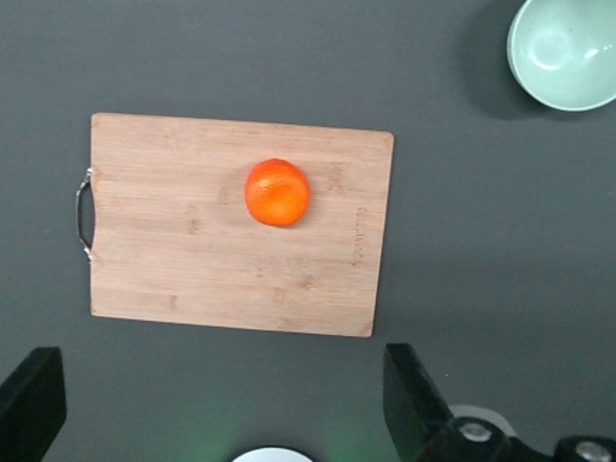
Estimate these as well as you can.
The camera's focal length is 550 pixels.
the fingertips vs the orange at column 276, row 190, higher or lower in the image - Lower
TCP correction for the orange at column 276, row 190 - Right by 26 mm / up by 13 mm
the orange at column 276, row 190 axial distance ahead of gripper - 382 mm
